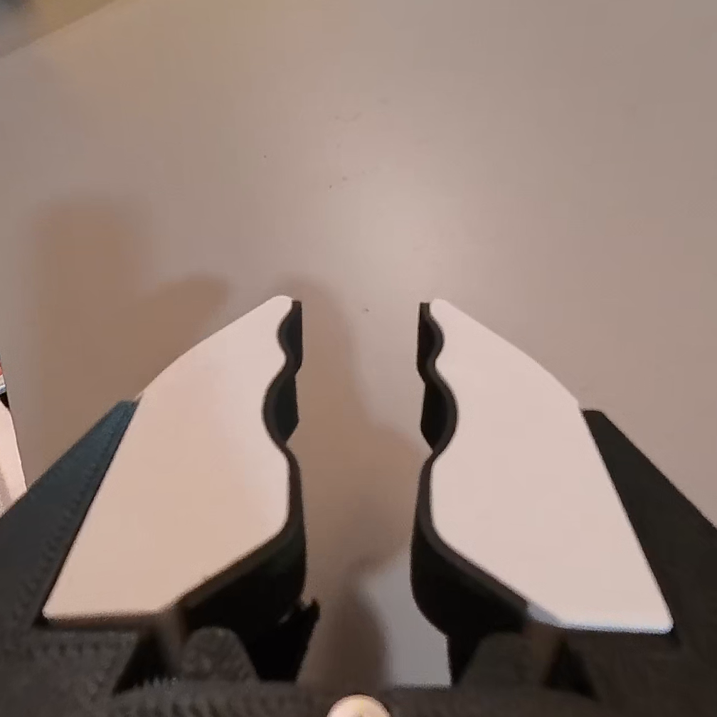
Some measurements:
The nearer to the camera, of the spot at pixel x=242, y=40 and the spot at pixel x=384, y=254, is the spot at pixel x=384, y=254.
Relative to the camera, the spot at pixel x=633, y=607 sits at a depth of 6.6cm.
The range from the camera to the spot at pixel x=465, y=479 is 8.2cm.
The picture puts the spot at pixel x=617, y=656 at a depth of 6.2cm.
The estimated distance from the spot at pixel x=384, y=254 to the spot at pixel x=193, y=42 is 21.6cm.
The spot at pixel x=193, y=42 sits 33.7cm from the camera.
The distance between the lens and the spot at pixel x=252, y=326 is 11.5cm.
